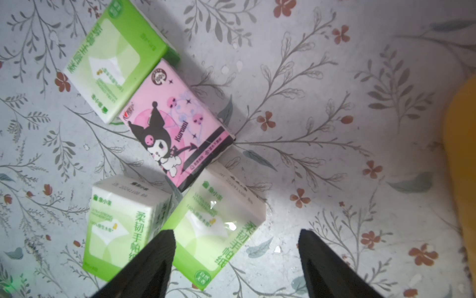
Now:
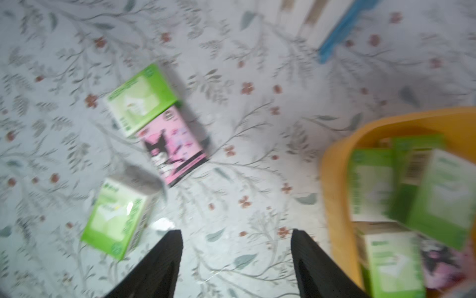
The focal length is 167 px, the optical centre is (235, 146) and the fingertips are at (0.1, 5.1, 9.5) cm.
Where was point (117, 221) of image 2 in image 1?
[120, 244]
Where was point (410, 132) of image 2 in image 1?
out of view
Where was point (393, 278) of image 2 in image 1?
out of view
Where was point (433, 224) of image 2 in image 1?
out of view
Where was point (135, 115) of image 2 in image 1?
[111, 86]
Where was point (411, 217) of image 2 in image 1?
out of view
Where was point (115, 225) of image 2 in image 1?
[118, 250]
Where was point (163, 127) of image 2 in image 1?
[154, 98]
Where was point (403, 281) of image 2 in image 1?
out of view
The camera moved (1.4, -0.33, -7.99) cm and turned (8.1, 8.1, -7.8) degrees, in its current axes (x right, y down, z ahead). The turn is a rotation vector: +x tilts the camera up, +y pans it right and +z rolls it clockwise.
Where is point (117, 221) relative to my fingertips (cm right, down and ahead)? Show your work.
Match in image 1: (120, 244)
Lens distortion: small
Corrected for the turn = (120, 244) rotated by (-8.1, -8.1, 7.8) degrees = (48, 272)
Shift in x = 48 - 117 = -69 px
Pixels from centre = 48 - 235 = -187 px
Depth = (focal length * move right - pixels from centre * move ahead) / shift = (167 * 1.4 - (-187) * (-7.99)) / (-69) = (233.8 - 1494.13) / (-69) = -1260.33 / (-69) = 18.3 cm
Right of the camera ~ -13.0 cm
Down from the camera ~ 7.7 cm
From the fingertips = (right, down, depth) - fingertips = (-13.0, 7.7, 18.3) - (0.1, 5.1, 9.5) = (-13.1, 2.6, 8.8) cm
Is that point where the fingertips would close? no
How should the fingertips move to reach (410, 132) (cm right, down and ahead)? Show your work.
Match in image 1: out of view, so can't triangulate
Depth by eye ~ 19.6 cm
Right of the camera ~ 20.7 cm
Down from the camera ~ -1.5 cm
From the fingertips = (right, down, depth) - fingertips = (20.7, -1.5, 19.6) - (0.1, 5.1, 9.5) = (20.6, -6.6, 10.1) cm
Is that point where the fingertips would close? no
